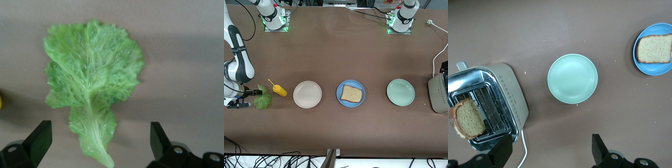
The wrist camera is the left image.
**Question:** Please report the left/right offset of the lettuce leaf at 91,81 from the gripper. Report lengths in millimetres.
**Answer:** Left: 14 mm.

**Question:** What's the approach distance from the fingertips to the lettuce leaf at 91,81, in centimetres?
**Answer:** 3.4 cm.

